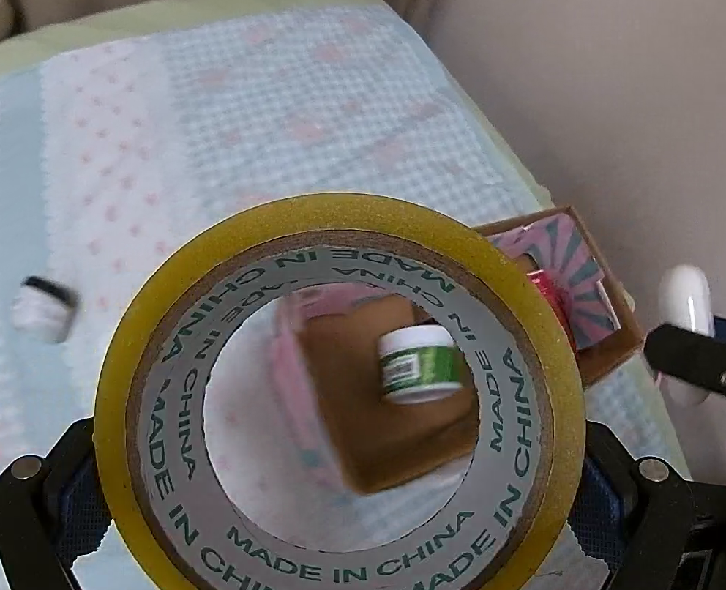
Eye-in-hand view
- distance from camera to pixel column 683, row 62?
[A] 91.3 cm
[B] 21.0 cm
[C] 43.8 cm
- [C]
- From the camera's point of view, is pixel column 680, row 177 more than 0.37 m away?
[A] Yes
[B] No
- [A]
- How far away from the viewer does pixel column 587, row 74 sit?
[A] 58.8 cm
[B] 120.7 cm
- [A]
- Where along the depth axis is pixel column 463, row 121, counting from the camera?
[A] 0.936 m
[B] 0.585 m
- [B]
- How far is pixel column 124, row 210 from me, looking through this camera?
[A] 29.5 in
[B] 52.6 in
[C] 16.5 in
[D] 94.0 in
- [C]
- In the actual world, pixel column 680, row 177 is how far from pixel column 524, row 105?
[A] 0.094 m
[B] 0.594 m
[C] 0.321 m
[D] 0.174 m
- [C]
